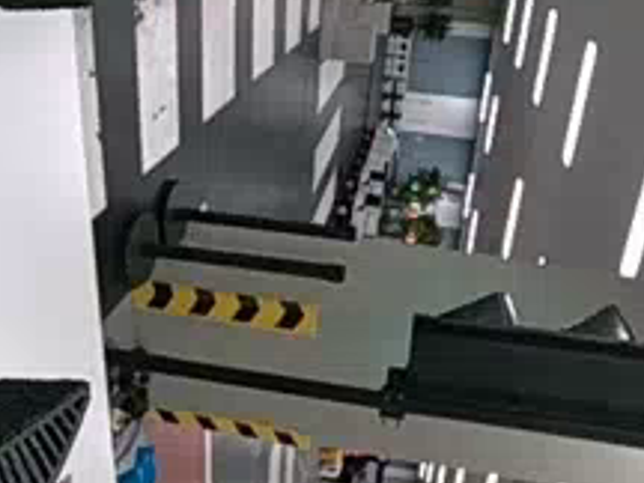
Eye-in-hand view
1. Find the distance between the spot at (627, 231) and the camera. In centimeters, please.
approximately 462.6cm
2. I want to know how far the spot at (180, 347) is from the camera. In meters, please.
approximately 2.904m
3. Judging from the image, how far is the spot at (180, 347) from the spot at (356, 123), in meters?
approximately 8.788m
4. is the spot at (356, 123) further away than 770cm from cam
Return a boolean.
true
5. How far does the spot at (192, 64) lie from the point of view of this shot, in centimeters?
approximately 308.2cm
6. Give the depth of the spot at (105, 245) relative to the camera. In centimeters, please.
approximately 251.0cm
